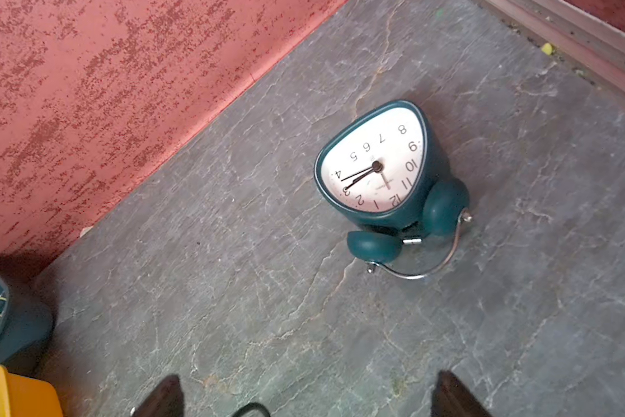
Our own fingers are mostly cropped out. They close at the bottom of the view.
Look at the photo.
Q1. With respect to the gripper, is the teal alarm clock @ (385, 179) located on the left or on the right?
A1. Right, no doubt.

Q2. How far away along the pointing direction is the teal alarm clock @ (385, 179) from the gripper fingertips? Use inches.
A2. Roughly 6.3 inches.

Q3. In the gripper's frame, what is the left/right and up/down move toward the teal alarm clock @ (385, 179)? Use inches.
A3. You'd move 2.2 inches right and 0.9 inches down.

